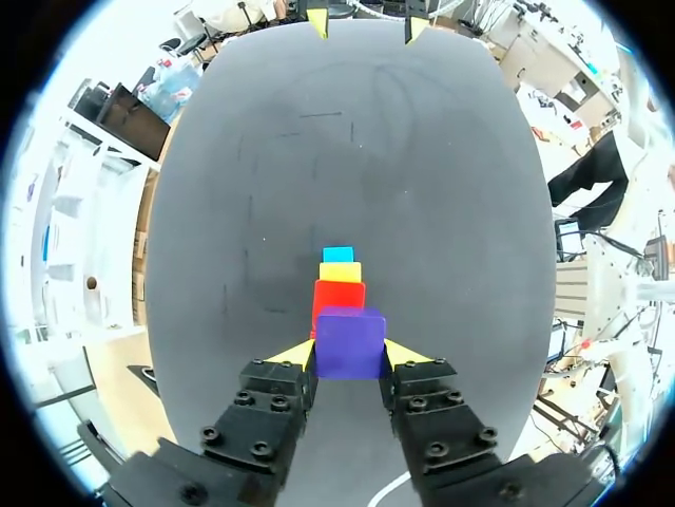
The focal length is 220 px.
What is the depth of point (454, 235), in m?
0.253
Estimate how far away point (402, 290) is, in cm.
25.0
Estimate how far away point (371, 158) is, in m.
0.263
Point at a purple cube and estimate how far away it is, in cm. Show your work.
Position in the image: (350, 333)
Endpoints: (315, 343), (383, 343)
Span in pixels = 383 - 315 = 68 px
True span ≈ 3.0 cm
Distance from the camera = focal length · true span / span in pixels = 220 · 3.0 / 68 = 9.7 cm
